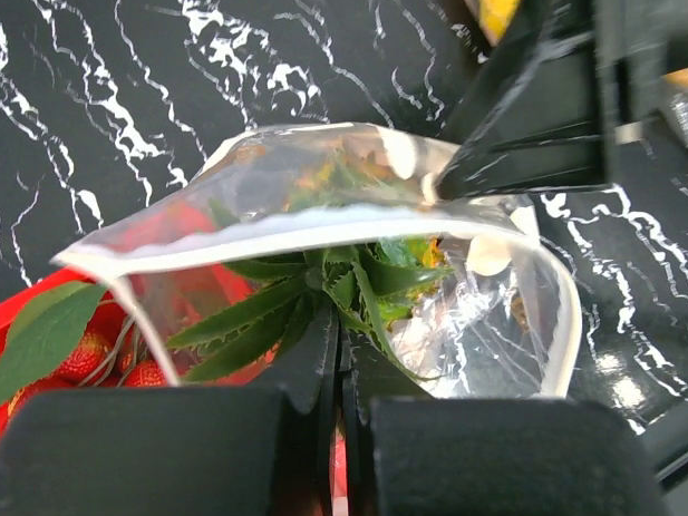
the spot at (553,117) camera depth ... 19.0 centimeters
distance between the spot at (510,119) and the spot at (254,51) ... 24.6 centimeters
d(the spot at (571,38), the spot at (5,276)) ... 38.7 centimeters
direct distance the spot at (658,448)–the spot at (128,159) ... 46.1 centimeters
